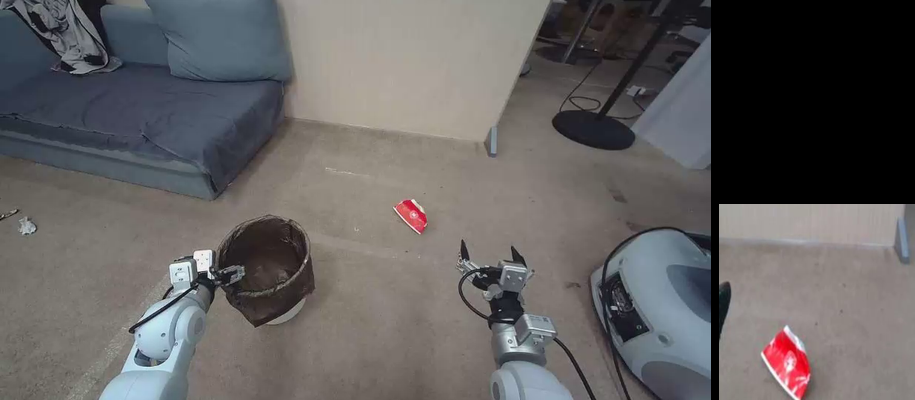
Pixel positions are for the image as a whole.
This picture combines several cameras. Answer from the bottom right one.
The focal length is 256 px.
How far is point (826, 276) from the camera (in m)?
0.98
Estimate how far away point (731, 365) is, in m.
0.63
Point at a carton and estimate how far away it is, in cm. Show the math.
Pixel: (788, 364)
Opposite edges: (771, 340), (808, 384)
Size in pixels = sqrt((808 - 771)^2 + (384 - 340)^2) = 57 px
True size: about 12.9 cm
Distance = focal length * true size / size in pixels = 256 * 12.9 / 57 = 57.9 cm
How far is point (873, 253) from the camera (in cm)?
115.4
